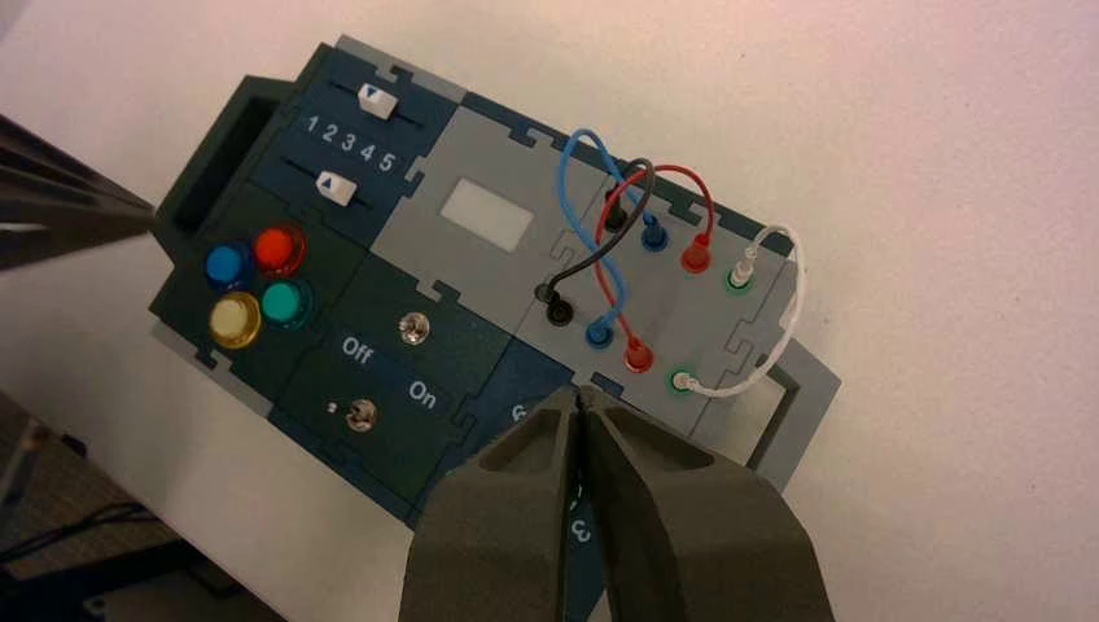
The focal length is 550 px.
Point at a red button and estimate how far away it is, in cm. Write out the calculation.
Location: (280, 242)
Endpoints: (253, 250), (305, 250)
Apparent size = 305 − 253 = 52 px
Physical size ≈ 2.9 cm
Distance = focal length × physical size ÷ apparent size = 550 × 2.9 ÷ 52 = 30.7 cm
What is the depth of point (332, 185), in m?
0.305
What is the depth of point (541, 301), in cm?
28.3
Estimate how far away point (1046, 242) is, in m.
0.323
